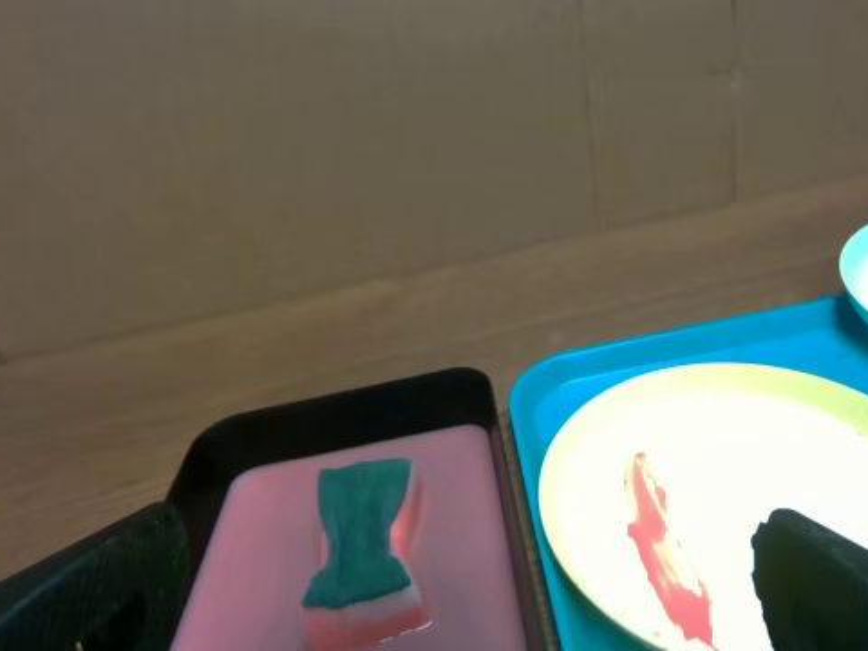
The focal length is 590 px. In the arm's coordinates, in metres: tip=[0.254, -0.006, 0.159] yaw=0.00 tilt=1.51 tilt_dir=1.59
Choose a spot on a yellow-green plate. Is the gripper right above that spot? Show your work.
Yellow-green plate: at (796, 451)
Where the gripper would land: below the image
Error right in the image: about 0.143 m
Error up in the image: about 0.168 m
Image right, in the arm's axes = (cos(yaw), sin(yaw)) = (cos(0.00), sin(0.00)) = (1.000, 0.000)
Image up, in the arm's axes = (-sin(yaw), cos(yaw)) = (0.000, 1.000)
Move = error right * image right + error up * image up = 0.143 * (1.000, 0.000) + 0.168 * (0.000, 1.000) = (0.143, 0.168) m
Target = tip + move = (0.254, -0.006) + (0.143, 0.168) = (0.397, 0.162) m
Length of the move = sqrt(0.143^2 + 0.168^2) = 0.221 m
Lined up (within 0.02 m)? 0.221 >= 0.02, so no
